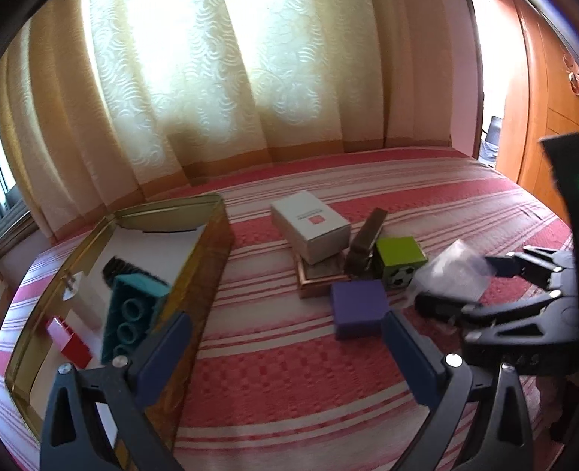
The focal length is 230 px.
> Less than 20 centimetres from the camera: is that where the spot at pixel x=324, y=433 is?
yes
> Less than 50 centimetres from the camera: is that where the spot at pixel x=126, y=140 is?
yes
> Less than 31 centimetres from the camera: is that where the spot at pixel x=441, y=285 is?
yes
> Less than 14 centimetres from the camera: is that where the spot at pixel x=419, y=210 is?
no
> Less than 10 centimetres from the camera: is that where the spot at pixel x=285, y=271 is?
no
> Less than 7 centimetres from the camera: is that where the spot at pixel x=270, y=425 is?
no
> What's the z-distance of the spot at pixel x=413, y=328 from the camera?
8.4 centimetres
